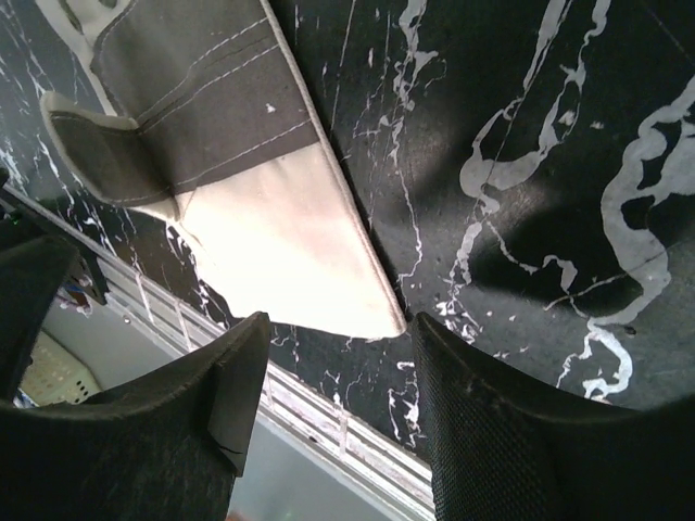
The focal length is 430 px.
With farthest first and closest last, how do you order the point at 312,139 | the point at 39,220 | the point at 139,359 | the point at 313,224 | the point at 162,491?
1. the point at 139,359
2. the point at 39,220
3. the point at 313,224
4. the point at 312,139
5. the point at 162,491

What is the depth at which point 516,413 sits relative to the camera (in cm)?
6.3

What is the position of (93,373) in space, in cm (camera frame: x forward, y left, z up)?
(68.9, 41.6, -17.8)

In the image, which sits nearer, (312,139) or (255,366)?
(255,366)

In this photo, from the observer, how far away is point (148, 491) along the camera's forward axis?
0.062 meters

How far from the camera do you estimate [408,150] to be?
5.52 inches

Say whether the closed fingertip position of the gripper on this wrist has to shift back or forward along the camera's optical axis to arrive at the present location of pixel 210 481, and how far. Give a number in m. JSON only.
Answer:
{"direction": "back", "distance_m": 0.064}

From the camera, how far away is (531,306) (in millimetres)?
145

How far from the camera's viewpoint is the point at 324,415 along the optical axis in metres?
0.288

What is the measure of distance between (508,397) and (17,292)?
14.9 cm

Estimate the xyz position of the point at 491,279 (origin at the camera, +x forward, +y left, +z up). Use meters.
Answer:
(0.149, -0.050, -0.005)

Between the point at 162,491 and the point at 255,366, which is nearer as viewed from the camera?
the point at 162,491

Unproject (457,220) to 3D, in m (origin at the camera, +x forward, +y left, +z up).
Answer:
(0.144, -0.037, 0.015)

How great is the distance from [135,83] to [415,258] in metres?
0.149

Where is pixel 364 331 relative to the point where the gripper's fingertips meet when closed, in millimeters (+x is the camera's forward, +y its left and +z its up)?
(47, -10, -11)

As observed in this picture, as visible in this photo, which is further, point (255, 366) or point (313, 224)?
point (313, 224)

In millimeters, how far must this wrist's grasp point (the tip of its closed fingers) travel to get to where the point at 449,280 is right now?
44

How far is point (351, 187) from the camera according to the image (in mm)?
164

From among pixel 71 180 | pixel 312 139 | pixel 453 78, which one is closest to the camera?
pixel 453 78

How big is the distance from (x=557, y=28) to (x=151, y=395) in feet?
0.388

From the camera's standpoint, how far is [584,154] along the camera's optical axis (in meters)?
0.111

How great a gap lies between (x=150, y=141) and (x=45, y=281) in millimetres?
94

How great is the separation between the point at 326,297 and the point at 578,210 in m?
0.113

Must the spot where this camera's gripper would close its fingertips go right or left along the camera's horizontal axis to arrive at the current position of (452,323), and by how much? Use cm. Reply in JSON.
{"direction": "right", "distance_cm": 4.4}

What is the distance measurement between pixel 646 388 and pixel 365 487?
0.226 m

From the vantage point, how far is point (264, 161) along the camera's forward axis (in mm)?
170

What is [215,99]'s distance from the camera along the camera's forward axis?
0.169 metres
